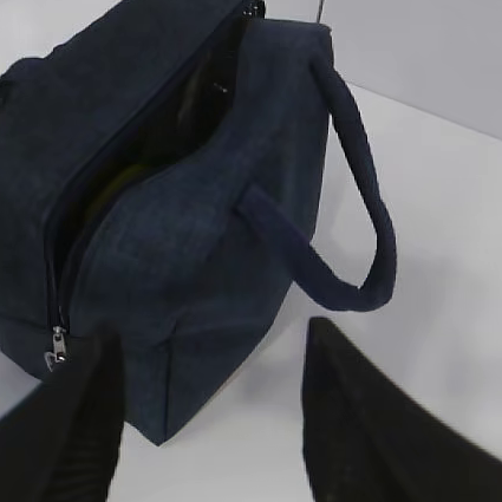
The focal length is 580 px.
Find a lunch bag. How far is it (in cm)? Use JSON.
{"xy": [191, 234], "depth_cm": 22.8}
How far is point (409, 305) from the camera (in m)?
0.415
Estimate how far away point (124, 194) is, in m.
0.241
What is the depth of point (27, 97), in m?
0.257
